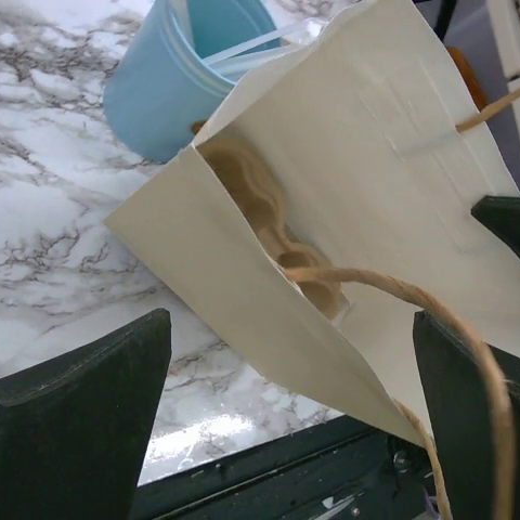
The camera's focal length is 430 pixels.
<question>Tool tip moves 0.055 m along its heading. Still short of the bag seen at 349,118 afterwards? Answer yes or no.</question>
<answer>Yes</answer>
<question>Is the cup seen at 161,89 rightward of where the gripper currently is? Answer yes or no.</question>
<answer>No</answer>
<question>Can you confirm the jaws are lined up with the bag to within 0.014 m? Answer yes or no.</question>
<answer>No</answer>
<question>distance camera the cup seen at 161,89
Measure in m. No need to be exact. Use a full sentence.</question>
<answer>The cup seen at 161,89 lies at roughly 0.34 m from the camera.</answer>
